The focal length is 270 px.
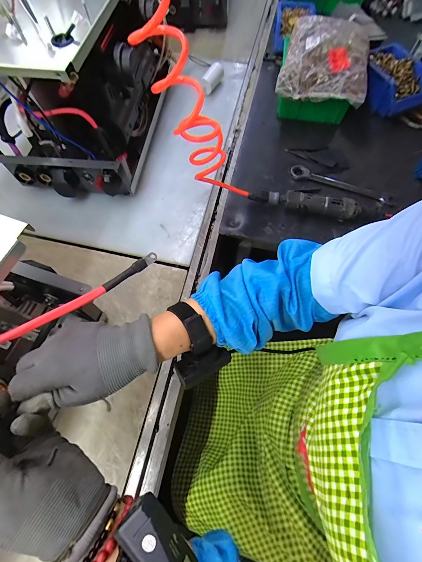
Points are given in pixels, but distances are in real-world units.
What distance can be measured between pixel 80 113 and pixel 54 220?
21.6 centimetres

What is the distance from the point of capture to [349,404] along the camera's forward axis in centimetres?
24.7

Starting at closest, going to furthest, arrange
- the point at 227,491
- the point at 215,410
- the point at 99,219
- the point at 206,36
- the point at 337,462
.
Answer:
the point at 337,462
the point at 227,491
the point at 99,219
the point at 215,410
the point at 206,36

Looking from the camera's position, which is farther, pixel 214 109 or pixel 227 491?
pixel 214 109

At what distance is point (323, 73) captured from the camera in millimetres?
581

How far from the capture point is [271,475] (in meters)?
0.46

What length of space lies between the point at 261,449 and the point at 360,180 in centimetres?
59.9

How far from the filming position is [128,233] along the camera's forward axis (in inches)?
22.12

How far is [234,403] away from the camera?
0.61 m

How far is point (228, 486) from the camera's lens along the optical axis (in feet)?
1.56

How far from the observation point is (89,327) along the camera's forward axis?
0.29m

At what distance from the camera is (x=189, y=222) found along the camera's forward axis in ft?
1.86

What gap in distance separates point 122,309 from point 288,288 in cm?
30.8

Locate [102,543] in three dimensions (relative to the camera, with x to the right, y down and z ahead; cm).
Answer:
(-8.8, 21.3, 21.7)

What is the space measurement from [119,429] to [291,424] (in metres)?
0.28

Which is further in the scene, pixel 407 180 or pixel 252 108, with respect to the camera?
pixel 252 108

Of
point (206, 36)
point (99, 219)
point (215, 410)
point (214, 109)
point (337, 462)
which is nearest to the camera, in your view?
point (337, 462)

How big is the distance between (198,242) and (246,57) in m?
0.66

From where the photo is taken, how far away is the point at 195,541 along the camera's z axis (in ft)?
0.90

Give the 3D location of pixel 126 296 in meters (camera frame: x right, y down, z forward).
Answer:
(-0.157, 0.029, 0.500)

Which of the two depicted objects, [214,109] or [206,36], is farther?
[206,36]

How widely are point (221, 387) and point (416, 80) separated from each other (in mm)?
859

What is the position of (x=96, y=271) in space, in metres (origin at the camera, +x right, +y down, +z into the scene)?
(-0.224, -0.019, 0.522)
